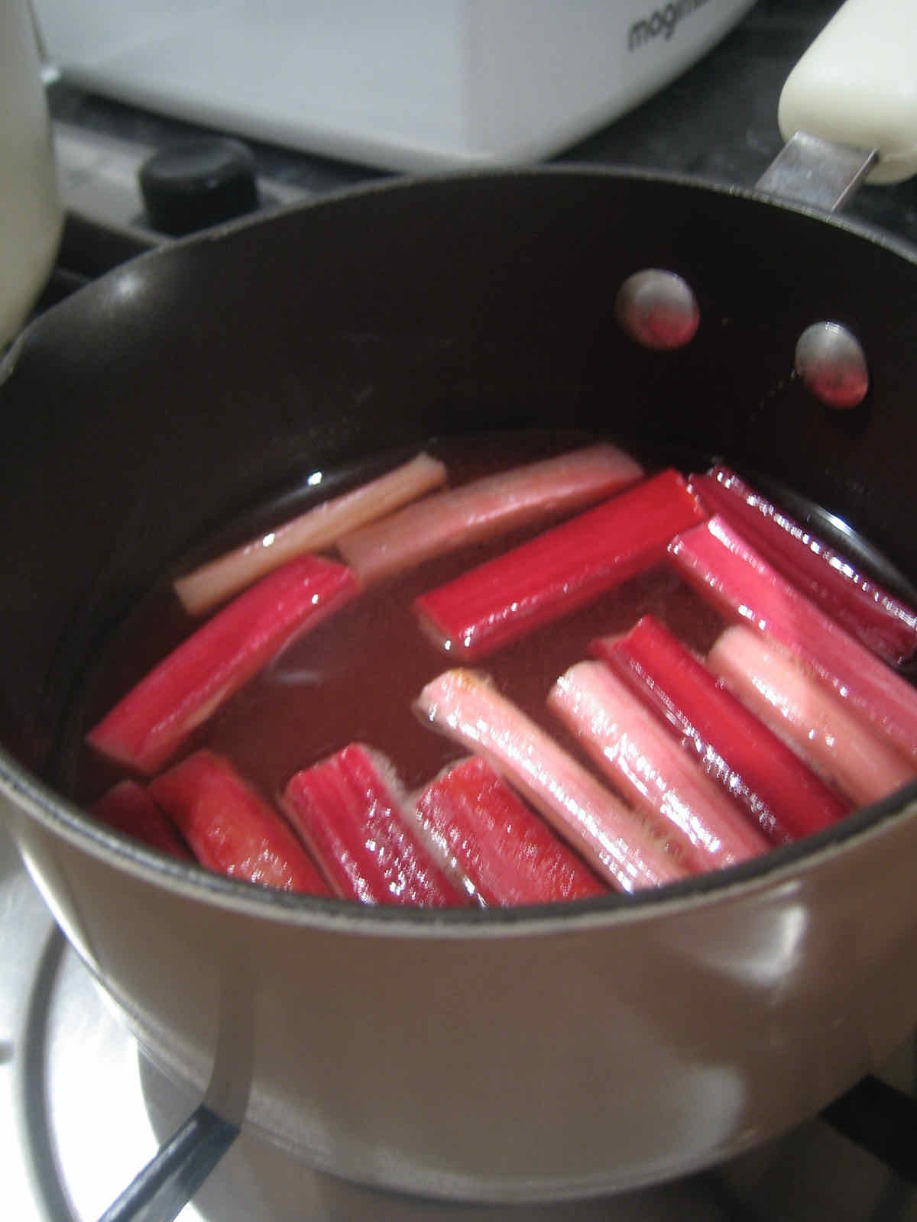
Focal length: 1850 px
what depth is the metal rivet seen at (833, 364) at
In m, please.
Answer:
0.327
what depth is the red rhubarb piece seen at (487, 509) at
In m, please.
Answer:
0.350
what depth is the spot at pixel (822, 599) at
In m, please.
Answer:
0.335
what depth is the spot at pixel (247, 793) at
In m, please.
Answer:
0.303
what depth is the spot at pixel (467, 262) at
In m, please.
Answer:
0.338
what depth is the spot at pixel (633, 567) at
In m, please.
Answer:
0.339
